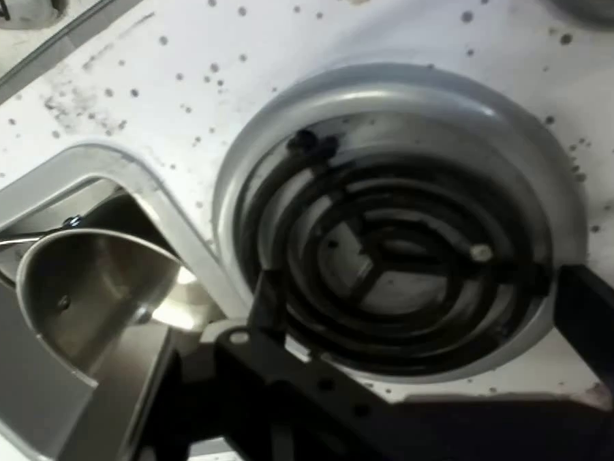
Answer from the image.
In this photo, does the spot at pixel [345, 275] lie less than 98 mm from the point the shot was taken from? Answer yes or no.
No
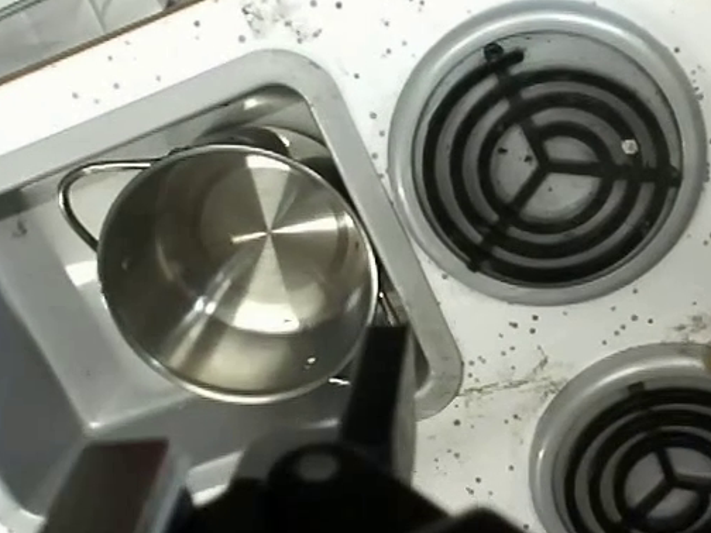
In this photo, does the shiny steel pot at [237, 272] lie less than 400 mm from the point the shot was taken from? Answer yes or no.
No
